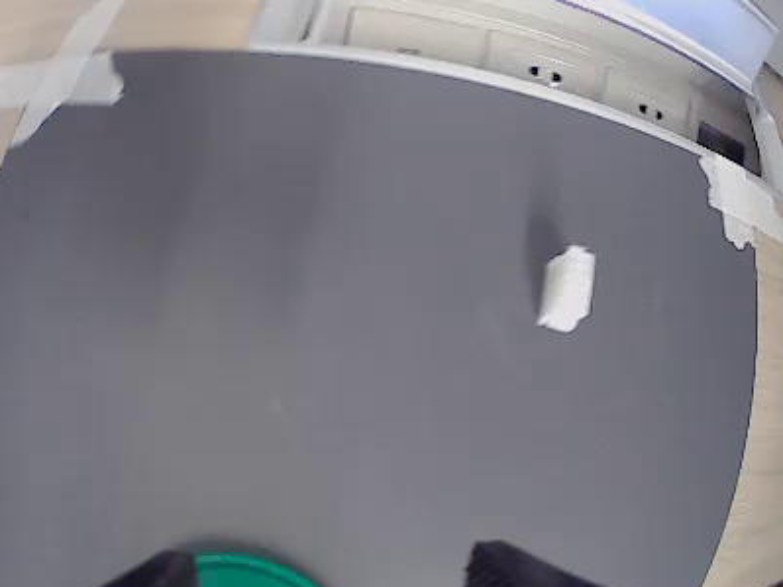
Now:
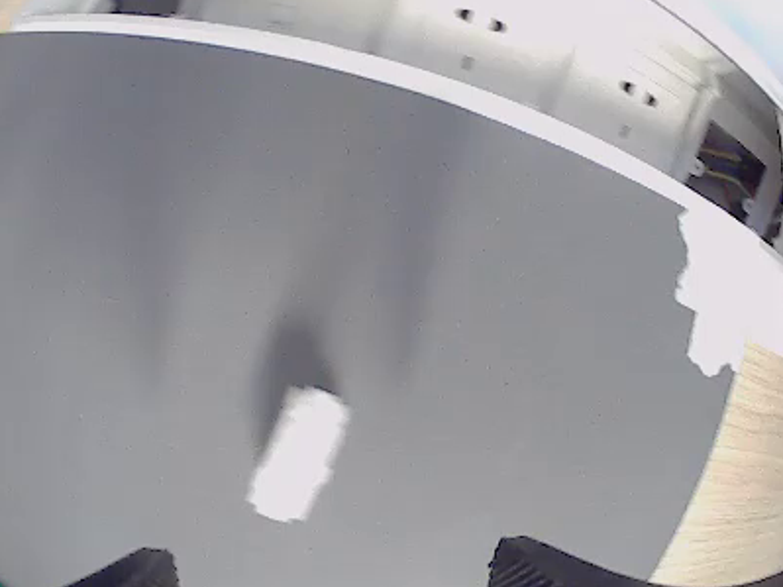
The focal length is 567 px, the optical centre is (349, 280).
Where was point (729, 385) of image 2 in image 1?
[753, 257]
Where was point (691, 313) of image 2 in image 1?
[720, 212]
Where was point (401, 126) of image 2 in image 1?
[562, 121]
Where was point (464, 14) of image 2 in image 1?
[534, 72]
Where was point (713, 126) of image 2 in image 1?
[702, 124]
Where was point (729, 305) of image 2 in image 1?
[738, 207]
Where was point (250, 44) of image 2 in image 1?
[470, 75]
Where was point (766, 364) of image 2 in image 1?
[772, 246]
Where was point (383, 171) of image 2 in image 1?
[561, 144]
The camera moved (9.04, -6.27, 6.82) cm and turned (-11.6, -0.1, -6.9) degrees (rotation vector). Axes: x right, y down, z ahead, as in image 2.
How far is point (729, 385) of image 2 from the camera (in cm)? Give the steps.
Match in image 1: (753, 257)
Lens distortion: too large to triangulate
Estimated depth ≈ 13.0 cm
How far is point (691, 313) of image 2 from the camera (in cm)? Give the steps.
Match in image 1: (720, 212)
Lens distortion: too large to triangulate
Estimated depth ≈ 13.0 cm
